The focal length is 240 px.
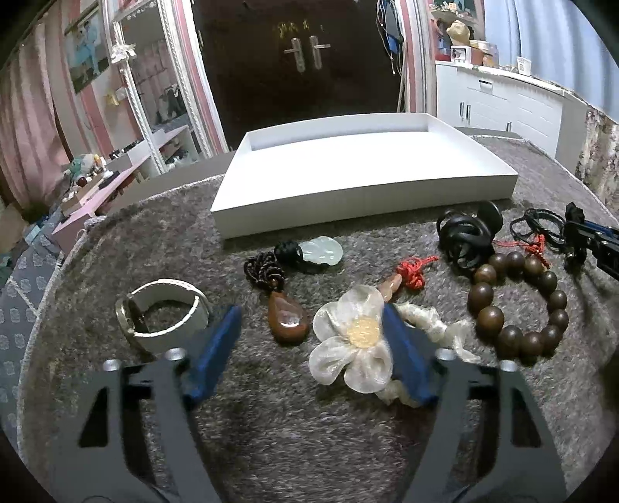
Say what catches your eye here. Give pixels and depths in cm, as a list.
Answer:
- white tray [364,194]: 19.6 cm
- white flower scrunchie [354,344]: 10.9 cm
- white cuff [163,313]: 16.6 cm
- brown teardrop pendant [288,321]: 14.3 cm

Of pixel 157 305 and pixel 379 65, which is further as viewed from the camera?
pixel 379 65

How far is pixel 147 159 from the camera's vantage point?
50.17 inches

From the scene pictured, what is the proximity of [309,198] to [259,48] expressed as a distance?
1.718m

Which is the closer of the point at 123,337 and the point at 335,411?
the point at 335,411

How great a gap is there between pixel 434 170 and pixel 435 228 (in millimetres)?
117

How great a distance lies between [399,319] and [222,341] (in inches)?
2.90

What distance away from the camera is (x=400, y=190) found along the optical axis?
0.195m

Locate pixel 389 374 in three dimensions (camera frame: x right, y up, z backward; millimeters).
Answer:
(37, -59, -95)

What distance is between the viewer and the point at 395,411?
3.88 inches

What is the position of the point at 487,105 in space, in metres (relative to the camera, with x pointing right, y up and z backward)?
(0.929, 0.740, -0.820)

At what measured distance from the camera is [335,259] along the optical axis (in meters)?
0.177

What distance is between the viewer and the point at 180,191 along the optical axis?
0.320m

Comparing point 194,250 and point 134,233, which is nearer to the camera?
point 194,250

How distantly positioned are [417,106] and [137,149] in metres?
1.967

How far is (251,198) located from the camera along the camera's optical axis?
0.875ft

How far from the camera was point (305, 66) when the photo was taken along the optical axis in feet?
4.409

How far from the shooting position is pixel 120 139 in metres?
1.185
